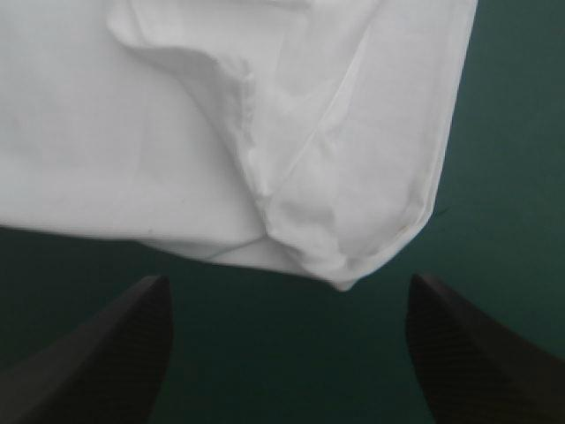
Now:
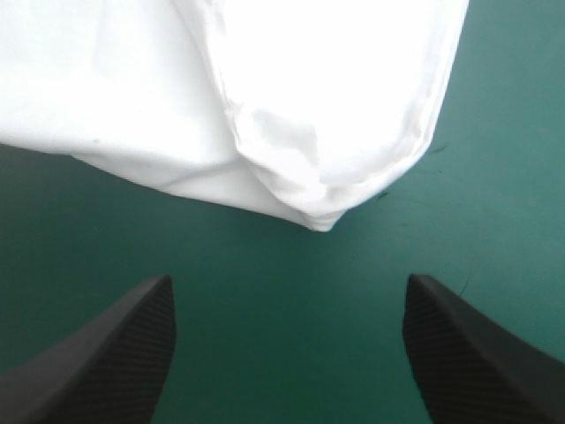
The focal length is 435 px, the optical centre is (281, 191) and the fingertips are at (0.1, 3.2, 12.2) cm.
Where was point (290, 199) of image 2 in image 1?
[316, 269]
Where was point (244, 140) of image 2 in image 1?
[274, 226]
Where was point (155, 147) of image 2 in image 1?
[198, 229]
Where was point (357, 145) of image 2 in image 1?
[369, 217]
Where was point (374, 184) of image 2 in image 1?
[386, 254]
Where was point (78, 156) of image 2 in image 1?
[135, 241]
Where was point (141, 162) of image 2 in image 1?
[187, 242]
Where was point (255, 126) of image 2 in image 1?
[282, 214]
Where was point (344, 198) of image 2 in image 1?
[361, 267]
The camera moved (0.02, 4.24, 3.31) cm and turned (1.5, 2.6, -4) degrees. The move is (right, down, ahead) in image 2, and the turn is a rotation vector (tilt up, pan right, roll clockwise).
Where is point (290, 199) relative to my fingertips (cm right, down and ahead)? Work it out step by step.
Match in image 1: (316, 269)
Lens distortion: small
Corrected for the turn = (316, 269) rotated by (-1.5, -2.6, 4) degrees = (290, 282)
Parallax in y = 282 - 199 = 83 px
Pixels from centre = 282 - 191 = 91 px
Depth = (focal length * move down - pixels from centre * move ahead) / parallax = (435 * 4.24 - 91 * 3.31) / 83 = (1844.4 - 301.21) / 83 = 1543.19 / 83 = 18.6 cm
Right of the camera = (x - centre x) * depth / focal length = (290 - 281) * 18.6 / 435 = 0.4 cm
Down from the camera = (y - centre y) * depth / focal length = (199 - 191) * 18.6 / 435 = 0.3 cm
Offset = (right, down, depth) - fingertips = (0.4, 0.3, 18.6) - (0.1, 3.2, 12.2) = (0.3, -2.9, 6.4) cm
Between the fingers? no
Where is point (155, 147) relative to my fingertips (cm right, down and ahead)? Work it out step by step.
Match in image 1: (198, 229)
Lens distortion: small
Corrected for the turn = (198, 229) rotated by (-1.5, -2.6, 4) degrees = (174, 234)
Parallax in y = 234 - 147 = 87 px
Pixels from centre = 234 - 191 = 43 px
Depth = (focal length * move down - pixels from centre * move ahead) / parallax = (435 * 4.24 - 43 * 3.31) / 87 = (1844.4 - 142.33) / 87 = 1702.07 / 87 = 19.6 cm
Right of the camera = (x - centre x) * depth / focal length = (155 - 281) * 19.6 / 435 = -5.7 cm
Down from the camera = (y - centre y) * depth / focal length = (147 - 191) * 19.6 / 435 = -2.0 cm
Offset = (right, down, depth) - fingertips = (-5.7, -2.0, 19.6) - (0.1, 3.2, 12.2) = (-5.8, -5.2, 7.4) cm
Between the fingers? no
